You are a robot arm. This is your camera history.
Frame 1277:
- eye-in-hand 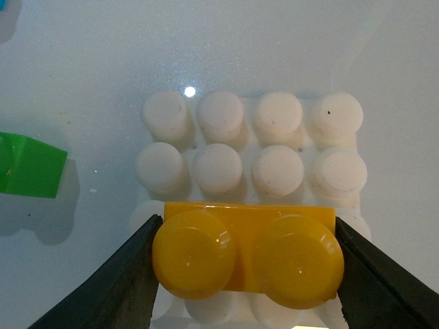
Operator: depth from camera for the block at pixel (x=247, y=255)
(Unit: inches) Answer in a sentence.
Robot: Seen from the camera, the block at pixel (x=247, y=255) lies at a depth of 3.5 inches.
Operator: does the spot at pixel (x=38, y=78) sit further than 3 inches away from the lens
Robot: Yes
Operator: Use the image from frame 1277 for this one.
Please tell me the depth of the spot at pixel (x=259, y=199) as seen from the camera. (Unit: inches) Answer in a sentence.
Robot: The depth of the spot at pixel (x=259, y=199) is 5.9 inches.
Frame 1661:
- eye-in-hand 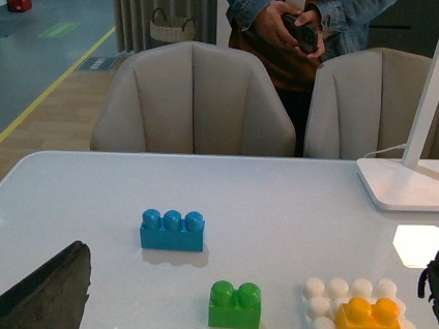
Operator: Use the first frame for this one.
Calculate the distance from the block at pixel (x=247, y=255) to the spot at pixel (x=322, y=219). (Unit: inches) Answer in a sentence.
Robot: The real-world distance between the block at pixel (x=247, y=255) and the spot at pixel (x=322, y=219) is approximately 1.1 inches.
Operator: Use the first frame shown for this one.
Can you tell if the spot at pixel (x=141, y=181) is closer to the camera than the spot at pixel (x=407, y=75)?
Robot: Yes
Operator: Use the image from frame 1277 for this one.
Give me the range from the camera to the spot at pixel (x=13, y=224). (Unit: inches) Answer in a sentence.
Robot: The camera is separated from the spot at pixel (x=13, y=224) by 6.8 inches.
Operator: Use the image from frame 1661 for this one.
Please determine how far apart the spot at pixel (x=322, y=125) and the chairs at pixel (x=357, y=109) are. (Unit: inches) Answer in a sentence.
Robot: As the crow flies, the spot at pixel (x=322, y=125) to the chairs at pixel (x=357, y=109) is 4.5 inches.
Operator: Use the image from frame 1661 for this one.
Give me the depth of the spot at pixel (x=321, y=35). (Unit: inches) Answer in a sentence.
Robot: The distance between the lens and the spot at pixel (x=321, y=35) is 39.6 inches.
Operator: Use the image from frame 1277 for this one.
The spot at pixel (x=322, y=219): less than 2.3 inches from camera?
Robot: No
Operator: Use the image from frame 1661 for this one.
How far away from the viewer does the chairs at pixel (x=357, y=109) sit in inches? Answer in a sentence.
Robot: The chairs at pixel (x=357, y=109) is at a depth of 39.5 inches.
